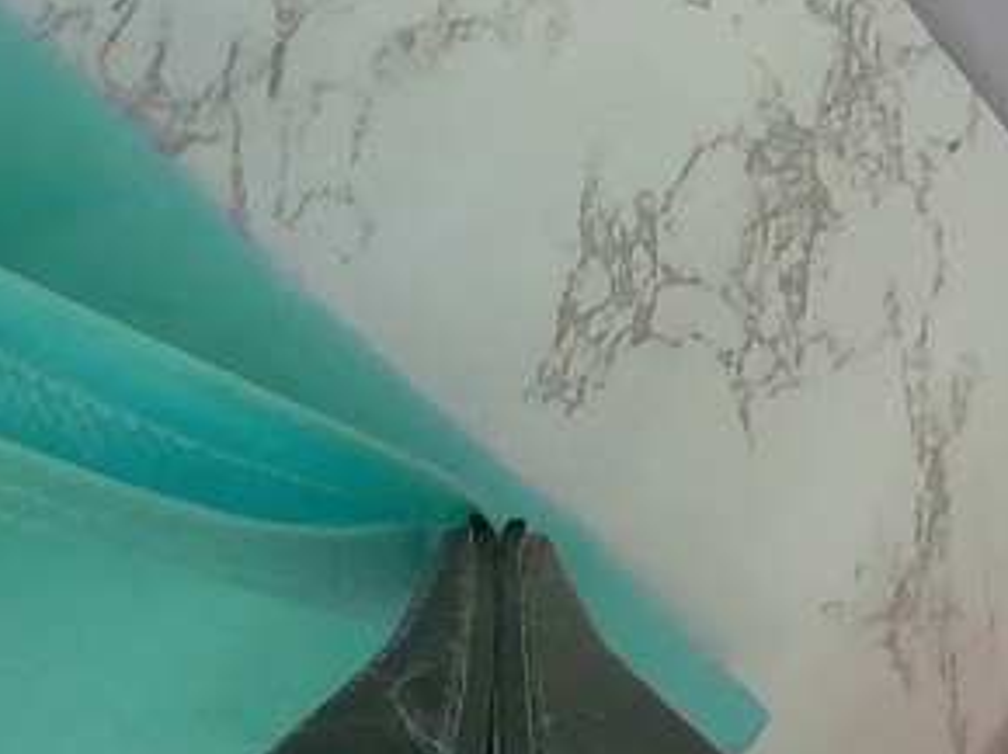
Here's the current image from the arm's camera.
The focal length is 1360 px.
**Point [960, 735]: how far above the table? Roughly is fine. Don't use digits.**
zero centimetres

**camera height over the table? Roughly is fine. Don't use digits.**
twenty-four centimetres

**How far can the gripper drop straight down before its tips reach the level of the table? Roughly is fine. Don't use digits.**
eleven centimetres

